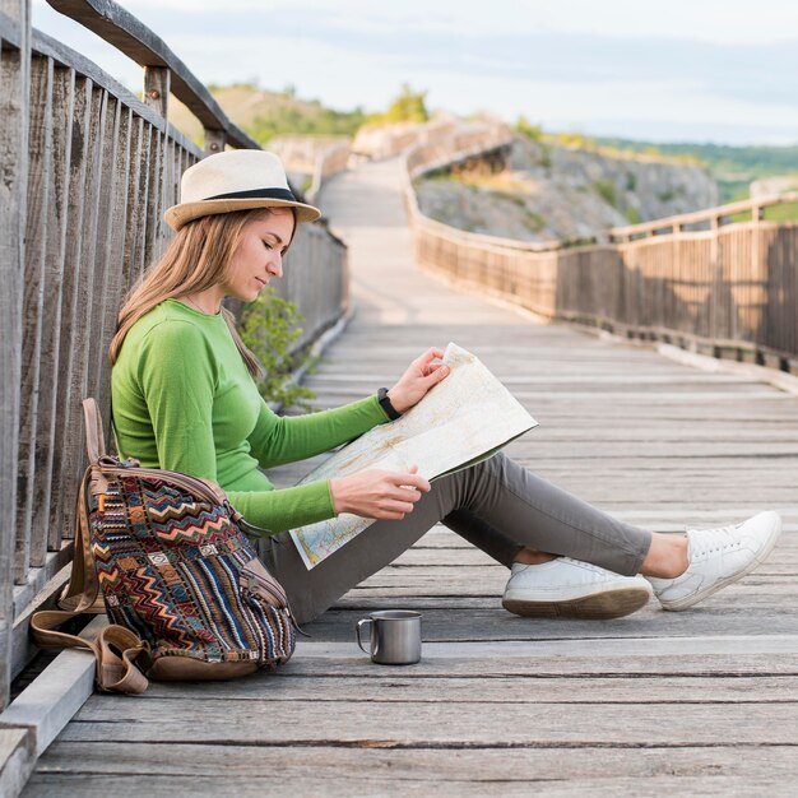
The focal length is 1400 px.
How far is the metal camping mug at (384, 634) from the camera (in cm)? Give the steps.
Endpoints: (356, 637), (421, 638)
Physical size ≈ 15.0 cm
Size in the image = sqrt((421 - 356)^2 + (638 - 637)^2) = 65 px
Distance from the camera = focal length * physical size / size in the image = 1400 * 15.0 / 65 = 323.1 cm
